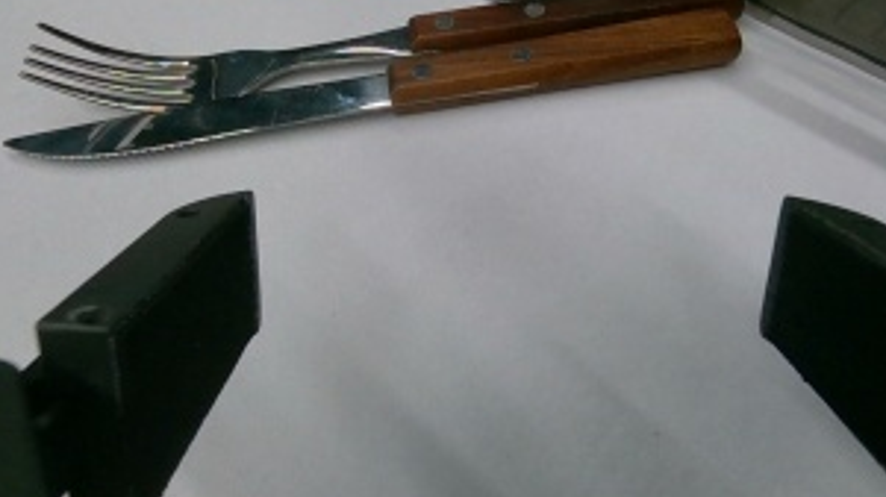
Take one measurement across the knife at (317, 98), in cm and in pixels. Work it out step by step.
Physical size ≈ 20.0 cm
Edge pixels: (13, 146), (737, 33)
Size in pixels = sqrt((737 - 13)^2 + (146 - 33)^2) = 733 px
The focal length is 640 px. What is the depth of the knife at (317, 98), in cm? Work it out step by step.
Distance = focal length * physical size / size in pixels = 640 * 20.0 / 733 = 17.5 cm
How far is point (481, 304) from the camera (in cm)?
13.9
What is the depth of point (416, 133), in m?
0.171
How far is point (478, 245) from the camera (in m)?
0.148
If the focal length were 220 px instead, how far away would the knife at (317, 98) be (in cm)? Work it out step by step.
Distance = focal length * physical size / size in pixels = 220 * 20.0 / 733 = 6.0 cm
